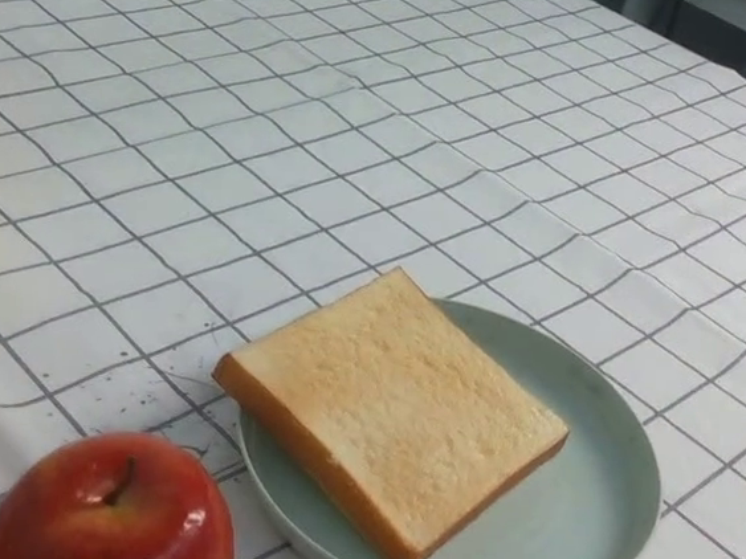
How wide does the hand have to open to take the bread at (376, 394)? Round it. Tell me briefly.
11 centimetres or so.
